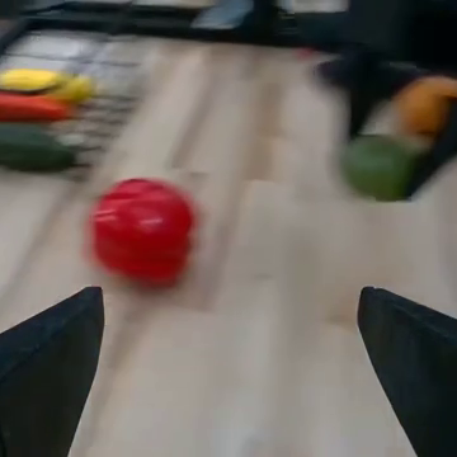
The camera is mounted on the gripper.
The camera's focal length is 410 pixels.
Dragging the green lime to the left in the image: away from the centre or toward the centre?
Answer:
Toward the centre
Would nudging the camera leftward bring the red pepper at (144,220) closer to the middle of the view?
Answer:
Yes
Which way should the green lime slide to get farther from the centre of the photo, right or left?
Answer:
Right
